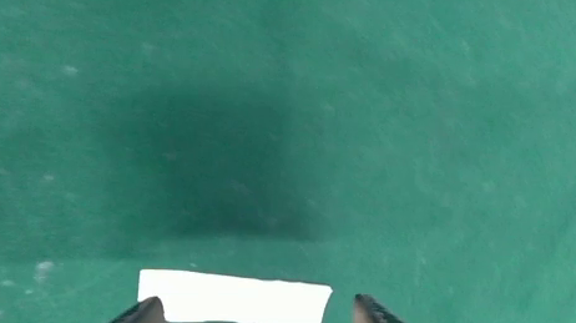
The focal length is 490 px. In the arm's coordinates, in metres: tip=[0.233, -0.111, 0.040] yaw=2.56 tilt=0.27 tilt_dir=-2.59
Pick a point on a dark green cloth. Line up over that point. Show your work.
Dark green cloth: at (418, 115)
Where the gripper would land: (253, 250)
Error right in the image ≈ 0.052 m
Error up in the image ≈ 0.047 m
Image right, in the arm's axes = (cos(yaw), sin(yaw)) = (cos(2.56), sin(2.56)) = (-0.836, 0.549)
Image up, in the arm's axes = (-sin(yaw), cos(yaw)) = (-0.549, -0.836)
Move = error right × image right + error up × image up = 0.052 × (-0.836, 0.549) + 0.047 × (-0.549, -0.836) = (-0.069, -0.011) m
New position = tip + move = (0.233, -0.111) + (-0.069, -0.011) = (0.164, -0.122) m
Distance to move = √((-0.069)² + (-0.011)²) = 0.070 m
Lined up before the move (within 0.02 m)? 0.070 ≥ 0.02, so no
